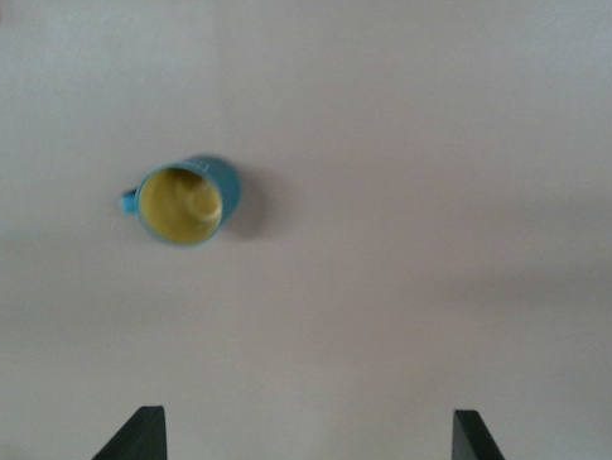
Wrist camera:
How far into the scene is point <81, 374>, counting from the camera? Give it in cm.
about 64.3cm

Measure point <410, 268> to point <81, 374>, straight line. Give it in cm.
about 44.0cm

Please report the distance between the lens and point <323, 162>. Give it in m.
about 0.545m

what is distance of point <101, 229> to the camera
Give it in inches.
about 23.2in

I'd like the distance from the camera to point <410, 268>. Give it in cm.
about 56.8cm

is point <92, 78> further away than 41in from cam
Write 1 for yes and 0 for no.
0

